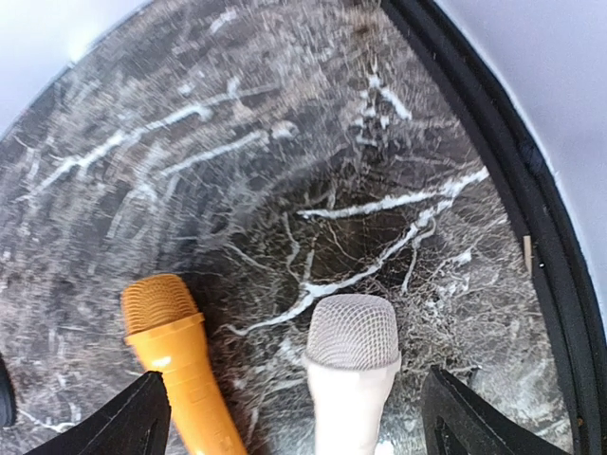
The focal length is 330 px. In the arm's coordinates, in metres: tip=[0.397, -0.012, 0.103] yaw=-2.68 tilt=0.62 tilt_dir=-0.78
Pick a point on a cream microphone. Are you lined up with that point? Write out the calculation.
Cream microphone: pixel (353, 354)
Spot straight below the gripper: (319, 356)
Error right in the picture ≈ 0.015 m
Error up in the picture ≈ 0.001 m
Picture right, in the arm's axes = (cos(yaw), sin(yaw)) = (cos(-2.68), sin(-2.68)) = (-0.895, -0.445)
Picture up, in the arm's axes = (-sin(yaw), cos(yaw)) = (0.445, -0.895)
Move = error right × picture right + error up × picture up = 0.015 × (-0.895, -0.445) + 0.001 × (0.445, -0.895) = (-0.013, -0.008) m
Target = tip + move = (0.397, -0.012) + (-0.013, -0.008) = (0.384, -0.020) m
Distance to move = √((-0.013)² + (-0.008)²) = 0.015 m
Lined up (within 0.02 m)? 0.015 < 0.02, so yes
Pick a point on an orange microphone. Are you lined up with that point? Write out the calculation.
Orange microphone: pixel (165, 329)
Spot straight below the gripper: (319, 356)
Error right in the picture ≈ -0.084 m
Error up in the picture ≈ 0.006 m
Picture right, in the arm's axes = (cos(yaw), sin(yaw)) = (cos(-2.68), sin(-2.68)) = (-0.895, -0.445)
Picture up, in the arm's axes = (-sin(yaw), cos(yaw)) = (0.445, -0.895)
Move = error right × picture right + error up × picture up = -0.084 × (-0.895, -0.445) + 0.006 × (0.445, -0.895) = (0.078, 0.032) m
Target = tip + move = (0.397, -0.012) + (0.078, 0.032) = (0.475, 0.020) m
Distance to move = √(0.078² + 0.032²) = 0.084 m
Lined up (within 0.02 m)? 0.084 ≥ 0.02, so no
